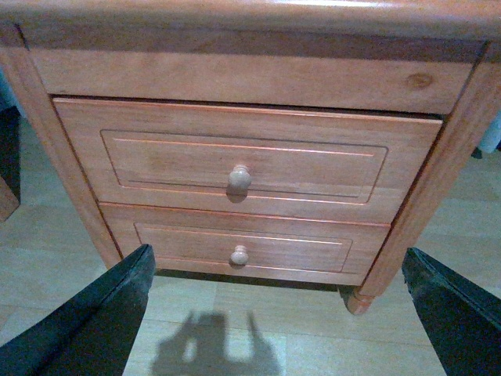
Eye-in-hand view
depth of the knob near (x=239, y=258)
(Unit: m)
Roughly 0.454 m.
Relative to where the hand is now, is the knob near (x=239, y=258) left or right?
Left.
